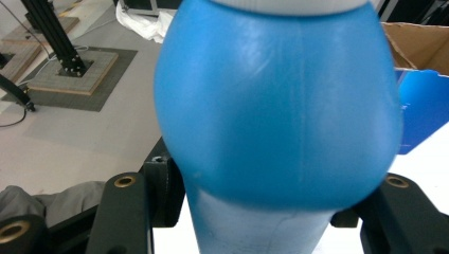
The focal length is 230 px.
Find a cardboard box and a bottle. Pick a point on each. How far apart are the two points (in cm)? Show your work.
Cardboard box: at (418, 41), depth ≈ 31.8 cm
Bottle: at (276, 100), depth ≈ 4.8 cm
Offset across the image ≈ 28.5 cm
Depth offset = 31.8 − 4.8 = 27.0 cm
Distance = √(offset across the image² + depth offset²) = √(28.5² + 27.0²) = 39.3 cm
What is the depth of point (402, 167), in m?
0.352
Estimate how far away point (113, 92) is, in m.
1.400
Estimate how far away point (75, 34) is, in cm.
180.6
